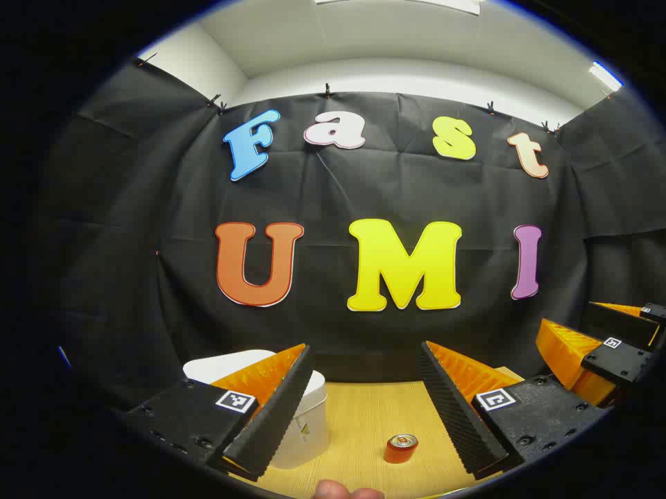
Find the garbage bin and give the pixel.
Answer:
(306,423)

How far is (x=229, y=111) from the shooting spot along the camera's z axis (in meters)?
0.790

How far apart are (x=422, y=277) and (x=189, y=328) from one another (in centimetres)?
85.6

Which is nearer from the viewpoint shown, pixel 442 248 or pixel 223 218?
pixel 442 248

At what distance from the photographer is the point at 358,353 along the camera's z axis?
0.618 meters

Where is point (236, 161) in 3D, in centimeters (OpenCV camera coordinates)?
(-38.2, -37.8, 74.1)

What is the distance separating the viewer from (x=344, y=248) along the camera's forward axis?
0.652 metres

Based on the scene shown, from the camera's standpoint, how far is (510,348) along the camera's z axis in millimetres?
544

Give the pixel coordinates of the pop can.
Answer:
[401, 448]

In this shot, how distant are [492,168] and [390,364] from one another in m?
0.880

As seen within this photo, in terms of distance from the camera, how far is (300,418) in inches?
9.60

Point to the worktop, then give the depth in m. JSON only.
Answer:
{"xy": [364, 416], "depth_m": 0.461}

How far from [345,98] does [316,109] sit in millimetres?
138

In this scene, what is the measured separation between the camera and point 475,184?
2.070ft

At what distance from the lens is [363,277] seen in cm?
63.4

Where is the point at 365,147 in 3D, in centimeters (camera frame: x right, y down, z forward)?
(10.0, -40.2, 68.8)

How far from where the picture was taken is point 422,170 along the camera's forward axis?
25.88 inches

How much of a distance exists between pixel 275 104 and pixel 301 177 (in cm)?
47.5
